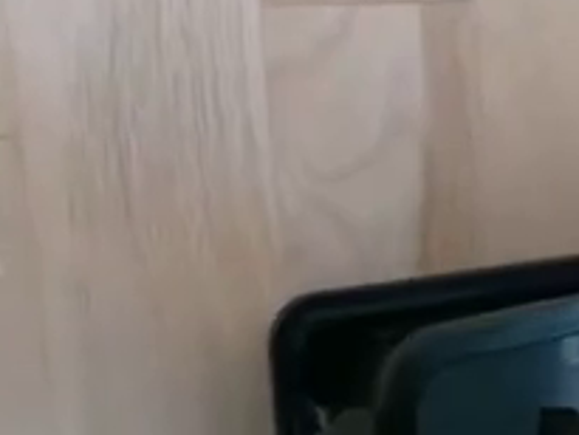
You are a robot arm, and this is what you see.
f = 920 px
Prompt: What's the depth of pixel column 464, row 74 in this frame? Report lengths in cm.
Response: approximately 19.2 centimetres

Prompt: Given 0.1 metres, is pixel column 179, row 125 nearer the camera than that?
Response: no

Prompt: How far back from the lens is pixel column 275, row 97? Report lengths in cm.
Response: approximately 18.0 centimetres

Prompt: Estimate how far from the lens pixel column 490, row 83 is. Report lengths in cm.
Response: approximately 19.3 centimetres

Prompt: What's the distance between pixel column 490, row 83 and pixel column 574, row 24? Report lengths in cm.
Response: approximately 2.5 centimetres

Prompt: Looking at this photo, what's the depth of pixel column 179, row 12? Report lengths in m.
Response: approximately 0.175 metres

